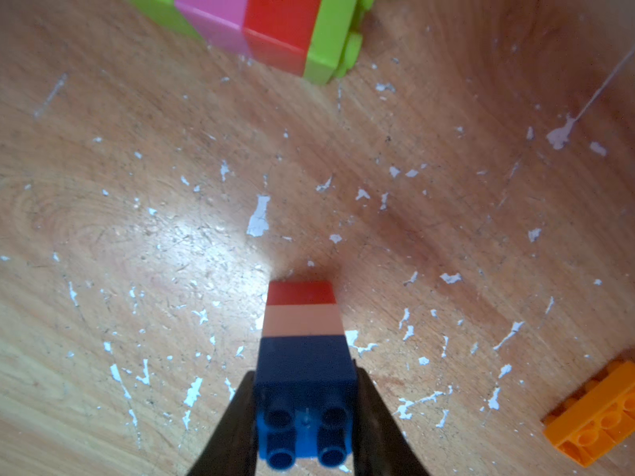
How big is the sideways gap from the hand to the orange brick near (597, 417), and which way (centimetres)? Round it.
17 right
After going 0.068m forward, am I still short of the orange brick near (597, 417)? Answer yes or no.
no
